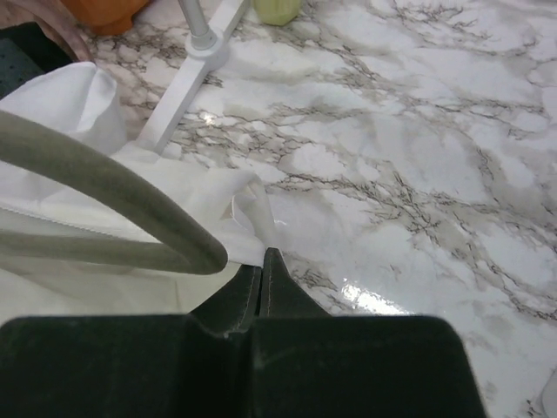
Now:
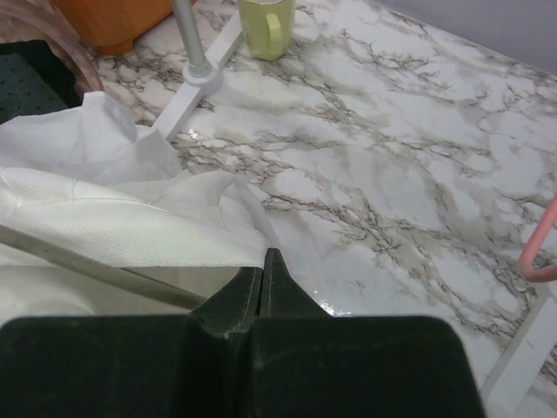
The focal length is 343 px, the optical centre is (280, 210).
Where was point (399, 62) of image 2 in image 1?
[429, 13]
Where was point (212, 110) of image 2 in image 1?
[220, 85]
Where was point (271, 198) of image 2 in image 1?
[289, 177]
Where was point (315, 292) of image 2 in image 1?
[344, 279]
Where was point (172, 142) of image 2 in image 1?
[179, 123]
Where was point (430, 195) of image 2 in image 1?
[472, 163]
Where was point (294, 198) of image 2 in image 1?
[315, 177]
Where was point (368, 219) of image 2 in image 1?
[401, 194]
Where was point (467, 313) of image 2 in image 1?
[524, 298]
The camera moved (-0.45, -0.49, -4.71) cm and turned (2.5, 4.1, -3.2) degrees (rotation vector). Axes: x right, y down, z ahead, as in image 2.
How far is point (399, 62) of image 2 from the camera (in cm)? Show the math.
Same point in image 1: (429, 13)
Lens distortion: small
Without the rotation = (429, 13) rotated by (-2.5, -4.1, 3.2) degrees = (407, 45)
Disparity in y = 45 - 62 = -17 px
Pixels from centre = 45 - 210 = -165 px
Depth = (focal length * move down - pixels from centre * move ahead) / disparity = (343 * (-0.49) - (-165) * (-4.71)) / (-17) = (-168.07 - 777.15) / (-17) = -945.22 / (-17) = 55.6 cm
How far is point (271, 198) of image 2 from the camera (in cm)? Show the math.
Same point in image 1: (289, 177)
Lens distortion: small
Without the rotation = (289, 177) rotated by (-2.5, -4.1, 3.2) degrees = (266, 192)
Disparity in y = 192 - 198 = -6 px, too small to triangulate
Depth ~ 46.7 cm
